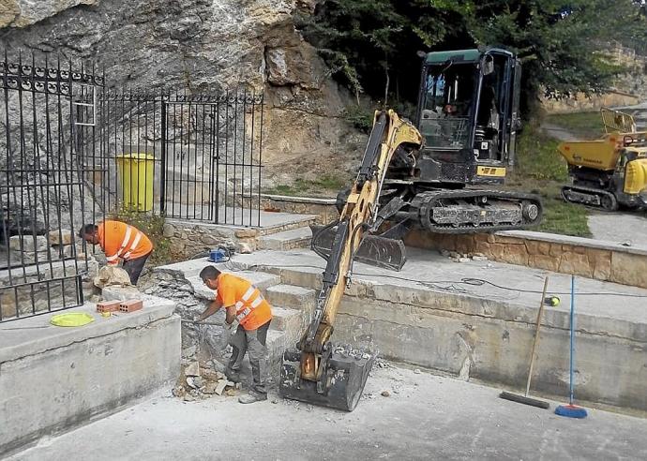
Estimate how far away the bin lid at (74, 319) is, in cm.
557.8
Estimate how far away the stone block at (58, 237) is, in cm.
968.0
